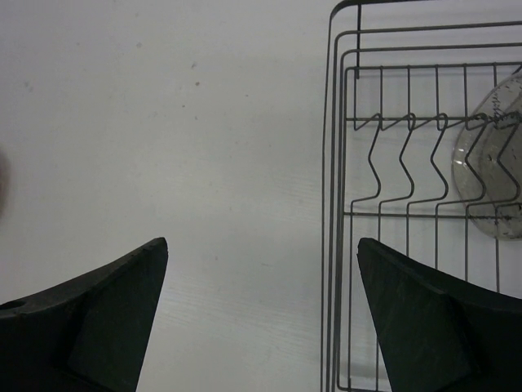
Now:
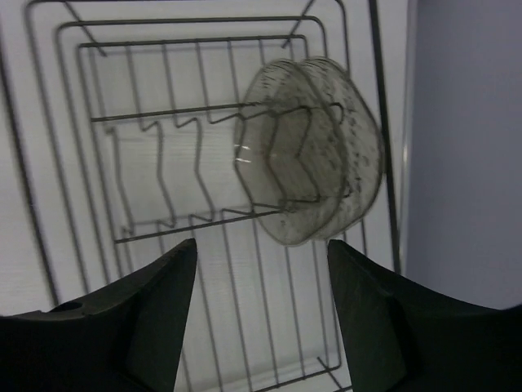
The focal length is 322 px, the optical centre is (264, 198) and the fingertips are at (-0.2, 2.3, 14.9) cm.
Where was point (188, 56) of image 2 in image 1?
[427, 81]
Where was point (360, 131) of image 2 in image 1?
out of view
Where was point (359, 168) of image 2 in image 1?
out of view
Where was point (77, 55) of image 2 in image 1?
[347, 74]
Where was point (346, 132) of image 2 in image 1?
out of view
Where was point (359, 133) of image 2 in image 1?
out of view
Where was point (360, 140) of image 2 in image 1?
out of view
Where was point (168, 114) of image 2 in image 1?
[404, 120]
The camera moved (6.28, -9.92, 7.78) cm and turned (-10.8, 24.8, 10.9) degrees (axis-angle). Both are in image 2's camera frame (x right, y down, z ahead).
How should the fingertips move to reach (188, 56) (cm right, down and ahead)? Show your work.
Match in image 1: (427, 81)
Lens distortion: small
With the camera's turn undone = (427, 81) rotated by (10.8, -24.8, -10.9) degrees = (254, 6)
Parallax in x = 254 − 188 = 66 px
Pixels from centre = 254 − 264 = -10 px
Depth = (focal length × move right − pixels from centre × move ahead) ÷ parallax = (322 × 6.28 − (-10) × 7.78) ÷ 66 = (2022.16 − (-77.8)) ÷ 66 = 2099.96 ÷ 66 = 31.8 cm
Right of the camera ≈ -7.7 cm
Down from the camera ≈ -14.1 cm
From the fingertips = (right, down, depth) − fingertips = (-7.7, -14.1, 31.8) − (-0.2, 2.3, 14.9) = (-7.5, -16.4, 16.9) cm
Between the fingers? no
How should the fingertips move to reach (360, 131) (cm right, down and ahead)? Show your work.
Match in image 1: out of view, so can't triangulate
Depth ≈ 22.0 cm
Right of the camera = (x − centre x) × depth ÷ focal length = (360 − 264) × 22.0 ÷ 322 = 6.6 cm
Down from the camera = (y − centre y) × depth ÷ focal length = (131 − 198) × 22.0 ÷ 322 = -4.6 cm
From the fingertips = (right, down, depth) − fingertips = (6.6, -4.6, 22.0) − (-0.2, 2.3, 14.9) = (6.8, -6.9, 7.1) cm
Between the fingers? no
